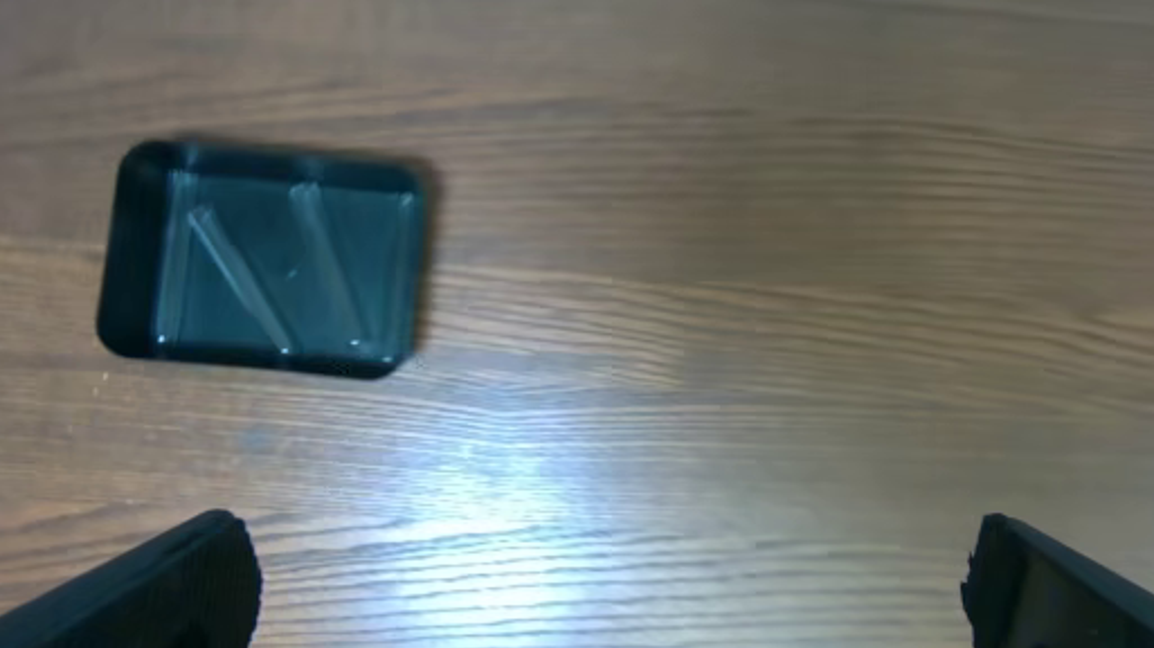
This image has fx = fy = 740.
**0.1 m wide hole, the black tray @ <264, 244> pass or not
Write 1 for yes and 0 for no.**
0

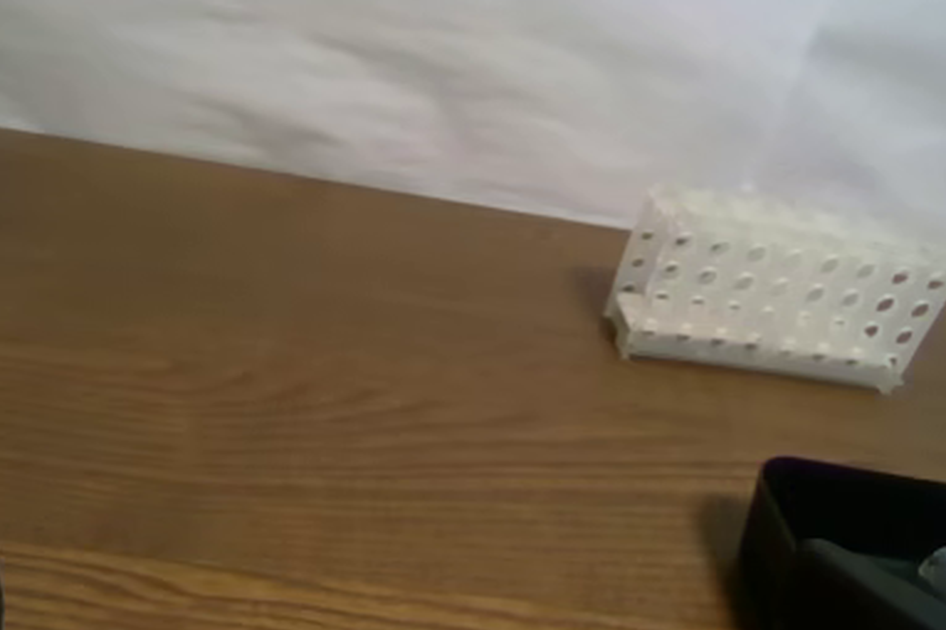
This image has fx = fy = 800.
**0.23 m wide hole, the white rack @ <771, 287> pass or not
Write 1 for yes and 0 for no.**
1

